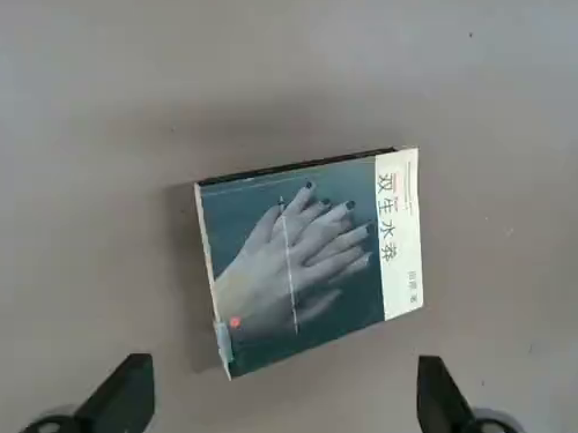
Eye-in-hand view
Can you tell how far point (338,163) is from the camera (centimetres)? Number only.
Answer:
38.2
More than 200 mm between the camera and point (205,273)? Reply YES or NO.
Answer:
YES
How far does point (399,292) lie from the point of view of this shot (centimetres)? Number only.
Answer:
43.9
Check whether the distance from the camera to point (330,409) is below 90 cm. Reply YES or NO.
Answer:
YES
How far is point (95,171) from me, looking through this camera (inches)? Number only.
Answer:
13.1
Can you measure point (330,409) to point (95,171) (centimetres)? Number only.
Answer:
32.3
